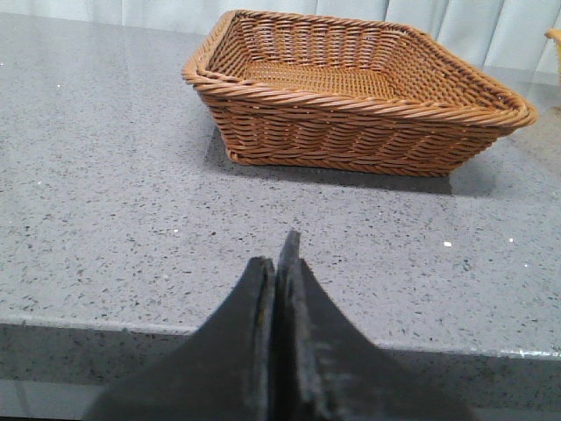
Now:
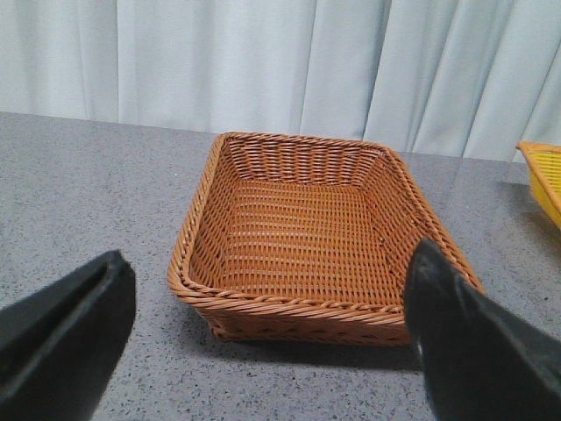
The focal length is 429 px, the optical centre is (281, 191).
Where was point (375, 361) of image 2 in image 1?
[407, 186]
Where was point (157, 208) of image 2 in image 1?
[165, 79]
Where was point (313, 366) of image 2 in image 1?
[340, 186]
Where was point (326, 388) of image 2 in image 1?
[356, 200]
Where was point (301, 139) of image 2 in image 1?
[318, 18]
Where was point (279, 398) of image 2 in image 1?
[305, 204]
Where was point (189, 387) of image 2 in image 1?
[209, 192]
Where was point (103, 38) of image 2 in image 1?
out of view
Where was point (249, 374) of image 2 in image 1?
[272, 188]
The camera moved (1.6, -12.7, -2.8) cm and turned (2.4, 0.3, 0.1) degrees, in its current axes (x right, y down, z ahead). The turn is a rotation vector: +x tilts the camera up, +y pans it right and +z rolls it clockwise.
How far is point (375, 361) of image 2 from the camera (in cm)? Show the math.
In image 1: (407, 186)
Lens distortion: small
Without the rotation = (407, 186) rotated by (-2.4, -0.3, -0.1) degrees = (405, 204)
Disparity in y = 204 − 361 = -157 px
Pixels from centre = 204 − 191 = 13 px
Depth = (focal length × move down − pixels from centre × move ahead) ÷ disparity = (429 × (-12.7) − 13 × (-2.8)) ÷ (-157) = (-5448.3 − (-36.4)) ÷ (-157) = -5411.9 ÷ (-157) = 34.5 cm
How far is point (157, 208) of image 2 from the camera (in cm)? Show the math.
In image 1: (165, 79)
Lens distortion: small
Without the rotation = (165, 79) rotated by (-2.4, -0.3, -0.1) degrees = (164, 98)
Disparity in y = 98 − 208 = -110 px
Pixels from centre = 98 − 191 = -93 px
Depth = (focal length × move down − pixels from centre × move ahead) ÷ disparity = (429 × (-12.7) − (-93) × (-2.8)) ÷ (-110) = (-5448.3 − 260.4) ÷ (-110) = -5708.7 ÷ (-110) = 51.9 cm
